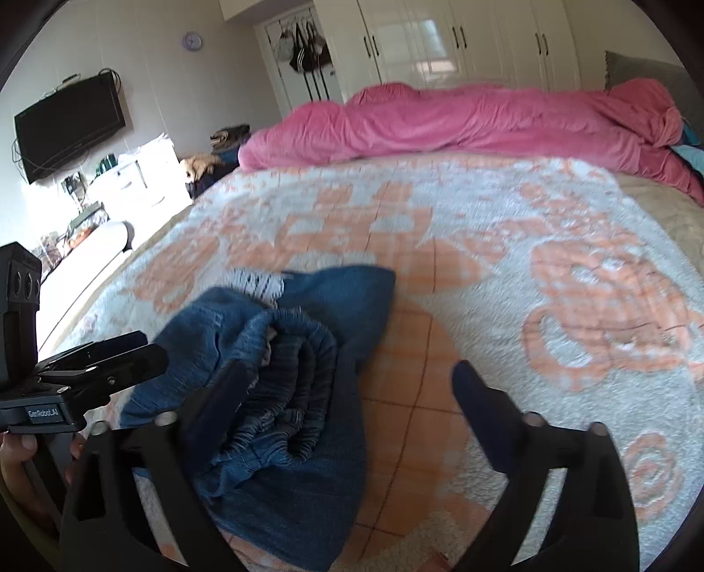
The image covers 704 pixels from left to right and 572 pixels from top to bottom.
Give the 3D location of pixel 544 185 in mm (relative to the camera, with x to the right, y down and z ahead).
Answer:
(316, -169, 332)

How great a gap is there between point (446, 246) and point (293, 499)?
260 mm

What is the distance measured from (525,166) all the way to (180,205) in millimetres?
1695

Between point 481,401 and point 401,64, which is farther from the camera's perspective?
point 401,64

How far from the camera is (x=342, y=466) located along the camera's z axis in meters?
0.120

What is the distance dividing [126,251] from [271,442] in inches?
58.59

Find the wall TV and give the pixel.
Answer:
(65, 128)

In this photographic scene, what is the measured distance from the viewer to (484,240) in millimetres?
263

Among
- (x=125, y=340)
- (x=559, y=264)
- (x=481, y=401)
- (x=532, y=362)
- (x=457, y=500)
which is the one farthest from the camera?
(x=559, y=264)

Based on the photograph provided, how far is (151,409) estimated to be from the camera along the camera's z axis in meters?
0.131

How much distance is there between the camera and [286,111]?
278.8 centimetres

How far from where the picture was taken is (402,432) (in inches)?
5.67

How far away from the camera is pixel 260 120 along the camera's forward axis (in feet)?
8.132

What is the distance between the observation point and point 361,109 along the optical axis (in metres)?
0.618

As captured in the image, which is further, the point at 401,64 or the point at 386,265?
the point at 401,64

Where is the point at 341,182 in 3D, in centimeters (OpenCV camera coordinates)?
(-1.8, -20.9, 50.1)

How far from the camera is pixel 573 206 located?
272 mm

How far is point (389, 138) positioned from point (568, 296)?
1.879 ft
